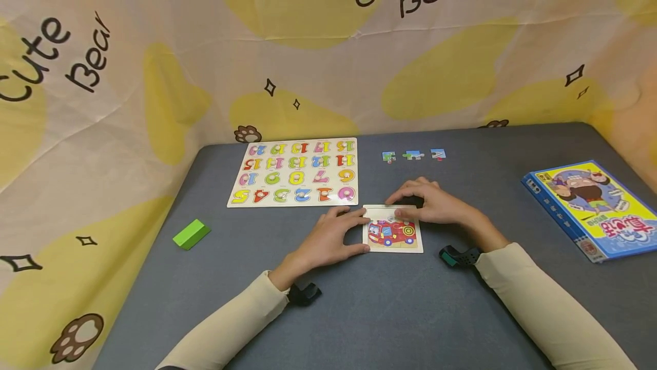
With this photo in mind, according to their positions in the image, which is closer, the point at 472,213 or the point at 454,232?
the point at 472,213

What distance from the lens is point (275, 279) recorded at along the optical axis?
36.4cm

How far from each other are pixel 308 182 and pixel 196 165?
0.332 metres

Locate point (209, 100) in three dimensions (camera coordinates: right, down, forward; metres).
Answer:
(-0.293, -0.222, 0.578)

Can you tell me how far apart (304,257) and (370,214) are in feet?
0.596

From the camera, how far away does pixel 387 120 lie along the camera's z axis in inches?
23.54

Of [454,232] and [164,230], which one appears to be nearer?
[454,232]

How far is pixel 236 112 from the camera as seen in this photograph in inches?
23.77

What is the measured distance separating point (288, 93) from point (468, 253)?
1.636 feet

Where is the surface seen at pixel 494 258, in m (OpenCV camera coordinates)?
(0.241, 0.121, 0.359)

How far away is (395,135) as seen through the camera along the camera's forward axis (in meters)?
0.636

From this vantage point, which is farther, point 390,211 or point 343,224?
point 390,211

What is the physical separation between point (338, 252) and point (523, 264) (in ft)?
0.872

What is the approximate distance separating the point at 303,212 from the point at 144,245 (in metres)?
0.347

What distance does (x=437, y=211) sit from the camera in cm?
41.5

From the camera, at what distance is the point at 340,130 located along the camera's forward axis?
63.4 cm

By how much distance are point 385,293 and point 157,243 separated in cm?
49.0

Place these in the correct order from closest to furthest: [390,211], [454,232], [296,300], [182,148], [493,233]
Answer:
[493,233], [296,300], [454,232], [390,211], [182,148]

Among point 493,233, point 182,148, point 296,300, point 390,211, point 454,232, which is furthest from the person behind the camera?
point 182,148

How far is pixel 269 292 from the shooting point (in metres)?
0.356

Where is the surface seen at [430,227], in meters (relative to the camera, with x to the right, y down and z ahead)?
(0.190, 0.093, 0.468)

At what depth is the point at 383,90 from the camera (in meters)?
0.524

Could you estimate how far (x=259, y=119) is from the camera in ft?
2.031
